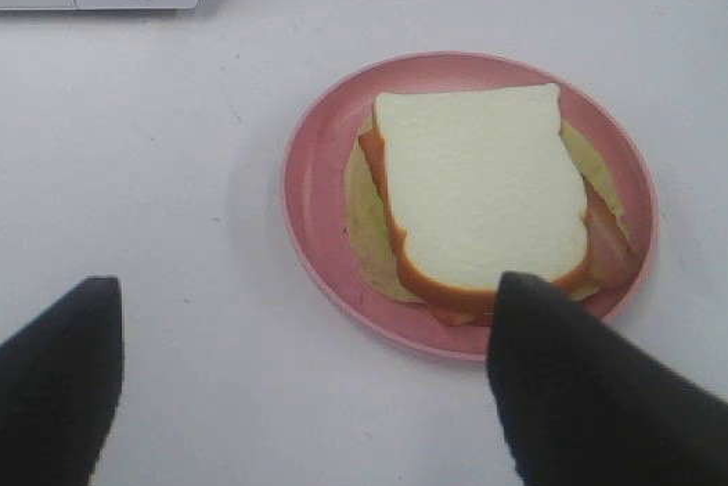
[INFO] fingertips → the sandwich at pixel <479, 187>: 10.5 inches
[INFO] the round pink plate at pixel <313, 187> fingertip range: 11.8 inches
